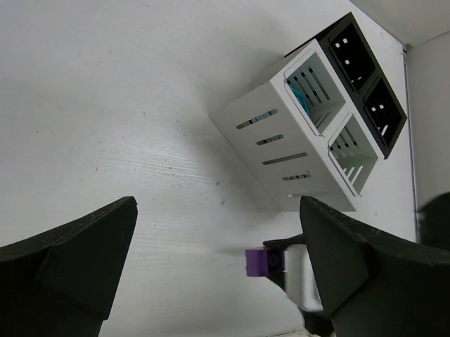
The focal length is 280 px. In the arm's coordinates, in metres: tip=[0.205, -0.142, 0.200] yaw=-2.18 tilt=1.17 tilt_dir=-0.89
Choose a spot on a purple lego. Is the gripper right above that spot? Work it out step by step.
Purple lego: pixel (264, 261)
Going straight down, the gripper lands at: (128, 216)
Offset right in the image ≈ 0.151 m
Offset up in the image ≈ -0.054 m
Image right, in the arm's axes = (cos(yaw), sin(yaw)) = (cos(-2.18), sin(-2.18)) = (-0.572, -0.820)
Image up, in the arm's axes = (-sin(yaw), cos(yaw)) = (0.820, -0.572)
Move = offset right * image right + offset up * image up = 0.151 * (-0.572, -0.820) + (-0.054) * (0.820, -0.572) = (-0.131, -0.093) m
Goal = tip + move = (0.205, -0.142) + (-0.131, -0.093) = (0.074, -0.235) m
Length of the move = sqrt((-0.131)^2 + (-0.093)^2) = 0.161 m
Lined up (within 0.02 m)? 0.161 >= 0.02, so no
